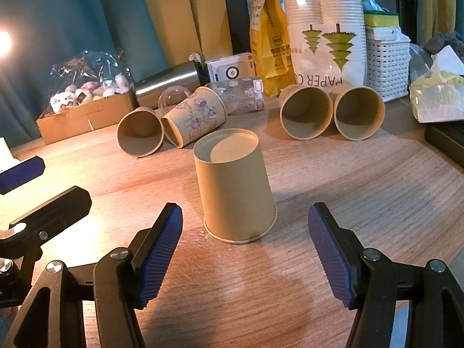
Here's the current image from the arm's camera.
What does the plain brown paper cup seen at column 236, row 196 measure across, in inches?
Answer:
2 inches or so.
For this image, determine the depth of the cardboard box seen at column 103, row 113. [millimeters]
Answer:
It's 464 millimeters away.
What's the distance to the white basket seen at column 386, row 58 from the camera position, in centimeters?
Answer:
About 34 centimeters.
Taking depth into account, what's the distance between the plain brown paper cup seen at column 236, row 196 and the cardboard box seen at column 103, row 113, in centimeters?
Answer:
That's roughly 43 centimeters.
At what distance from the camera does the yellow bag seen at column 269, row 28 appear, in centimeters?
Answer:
45 centimeters.
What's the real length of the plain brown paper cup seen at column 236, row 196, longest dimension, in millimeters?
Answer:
98 millimeters.
